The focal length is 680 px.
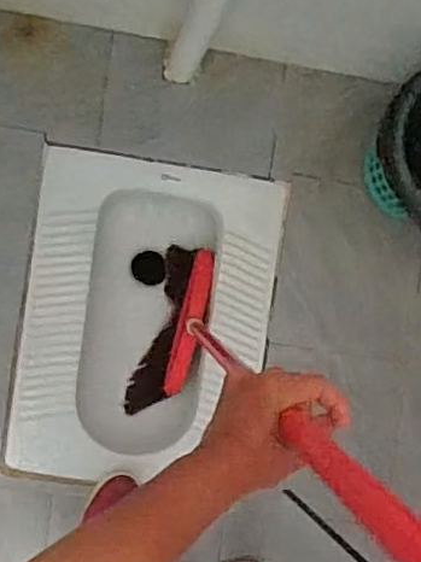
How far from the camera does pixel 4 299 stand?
46.88 inches

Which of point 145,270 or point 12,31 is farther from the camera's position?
point 145,270

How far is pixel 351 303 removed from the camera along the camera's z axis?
1.288 metres

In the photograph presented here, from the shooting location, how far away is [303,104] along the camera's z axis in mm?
1249

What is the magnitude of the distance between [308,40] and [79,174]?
0.462 meters

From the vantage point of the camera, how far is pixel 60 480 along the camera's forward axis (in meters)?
1.191

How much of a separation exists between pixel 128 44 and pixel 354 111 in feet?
1.377

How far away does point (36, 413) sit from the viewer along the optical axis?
1203 mm

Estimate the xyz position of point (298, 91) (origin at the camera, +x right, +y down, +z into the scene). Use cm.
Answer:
(15.6, -33.6, 124.3)

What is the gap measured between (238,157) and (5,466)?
700 mm

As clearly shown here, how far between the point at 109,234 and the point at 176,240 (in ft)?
0.449

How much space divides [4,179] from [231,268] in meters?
0.435

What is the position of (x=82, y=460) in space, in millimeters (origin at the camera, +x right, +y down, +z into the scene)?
(-233, 327, 1209)

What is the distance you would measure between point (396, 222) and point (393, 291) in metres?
0.128

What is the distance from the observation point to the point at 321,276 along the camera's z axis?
128.6 cm

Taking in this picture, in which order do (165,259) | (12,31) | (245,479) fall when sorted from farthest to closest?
(165,259), (12,31), (245,479)

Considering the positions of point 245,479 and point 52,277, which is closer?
point 245,479

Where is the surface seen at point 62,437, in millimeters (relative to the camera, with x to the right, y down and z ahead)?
(-269, 284, 1207)

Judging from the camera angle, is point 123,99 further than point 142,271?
No

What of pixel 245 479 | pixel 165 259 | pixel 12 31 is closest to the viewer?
pixel 245 479

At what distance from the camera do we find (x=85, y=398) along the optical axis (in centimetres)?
136.3

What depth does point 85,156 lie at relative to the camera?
1.238m

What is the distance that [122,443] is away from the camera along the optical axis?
135.9 centimetres
